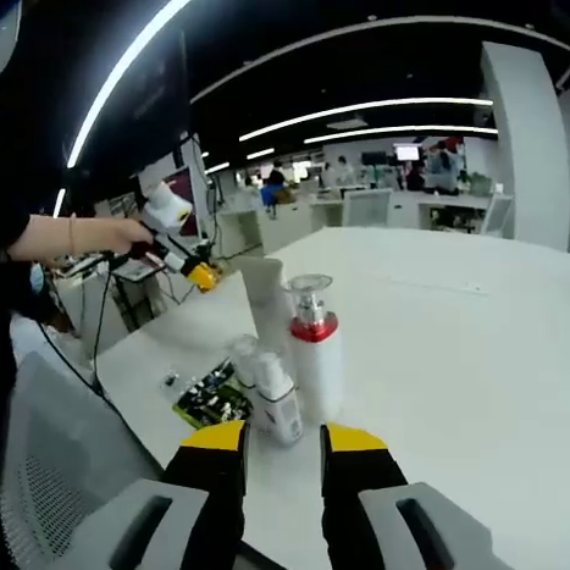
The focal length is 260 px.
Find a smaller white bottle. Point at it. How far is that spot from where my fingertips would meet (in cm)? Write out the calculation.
Where the fingertips would meet: pixel (296, 410), depth ≈ 12.8 cm
Smaller white bottle: pixel (276, 391), depth ≈ 21.6 cm
Forward = object depth - fingertip depth = 21.6 - 12.8 = 8.8 cm
Right of the fingertips ≈ -1.0 cm
Down from the fingertips ≈ 2.0 cm
Straight-line distance = √(forward² + right² + down²) = √(8.8² + (-1.0)² + 2.0²) = 9.1 cm
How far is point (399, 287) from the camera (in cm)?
54.1
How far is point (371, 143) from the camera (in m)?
4.41
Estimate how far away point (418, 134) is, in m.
3.84
